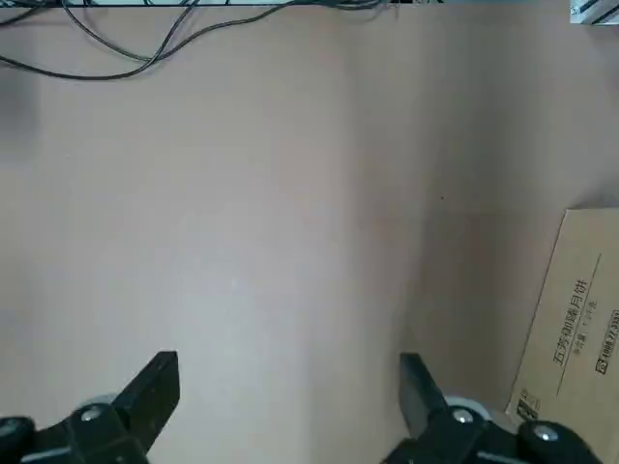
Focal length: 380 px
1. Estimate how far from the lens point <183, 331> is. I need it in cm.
59.1 cm
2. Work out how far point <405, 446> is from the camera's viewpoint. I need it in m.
0.078 m
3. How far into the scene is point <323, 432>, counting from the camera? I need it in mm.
598 mm
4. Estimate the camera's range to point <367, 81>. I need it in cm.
57.5 cm
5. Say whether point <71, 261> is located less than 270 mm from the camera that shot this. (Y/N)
N
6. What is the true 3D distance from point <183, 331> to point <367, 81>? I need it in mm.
483 mm
